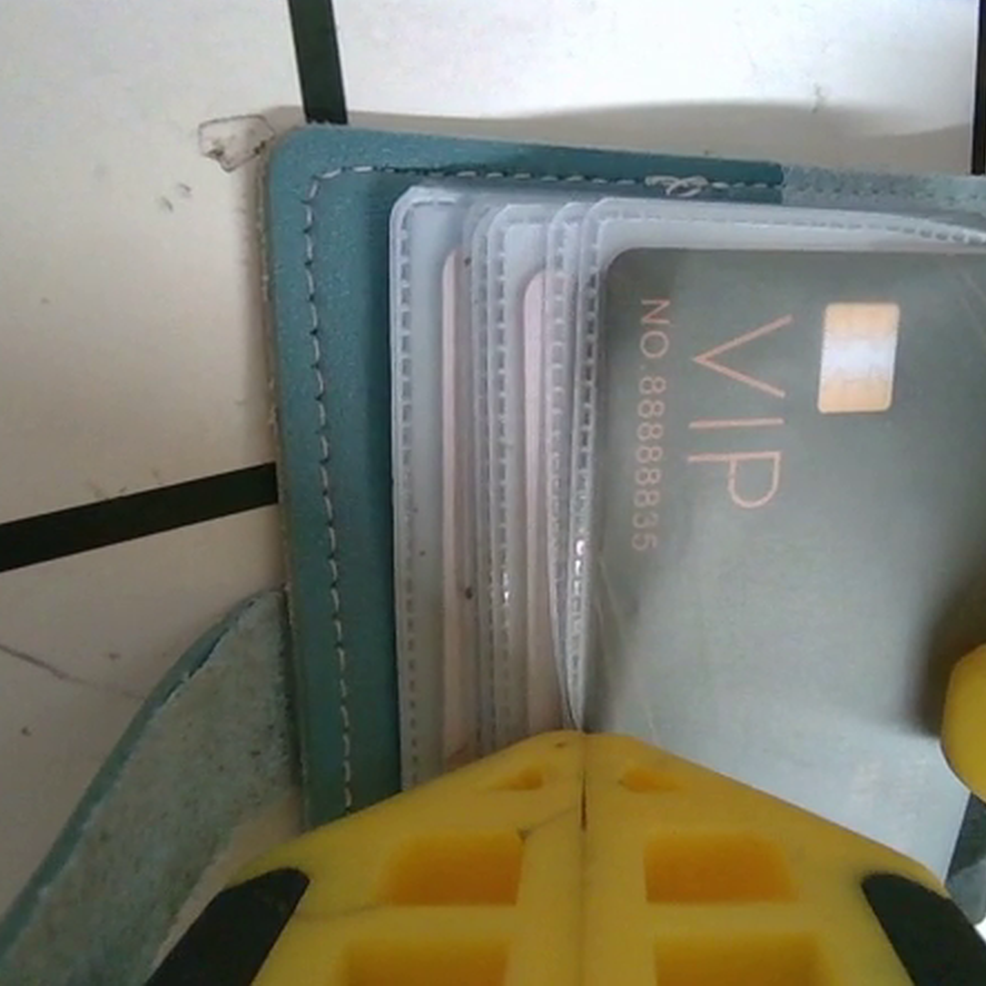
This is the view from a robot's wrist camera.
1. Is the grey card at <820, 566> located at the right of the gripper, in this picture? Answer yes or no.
yes
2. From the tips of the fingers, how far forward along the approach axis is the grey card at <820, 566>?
0.9 cm
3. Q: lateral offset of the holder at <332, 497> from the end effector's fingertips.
left 2.3 cm
